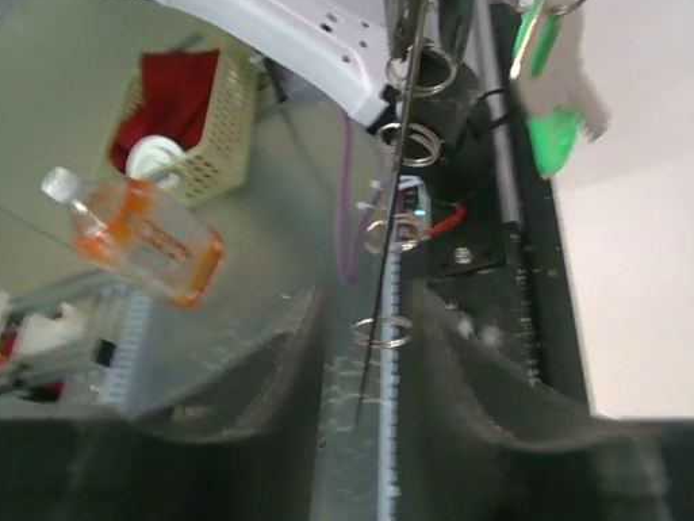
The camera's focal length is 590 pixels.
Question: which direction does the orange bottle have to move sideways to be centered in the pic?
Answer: right

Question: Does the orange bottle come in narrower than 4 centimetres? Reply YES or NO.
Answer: NO.

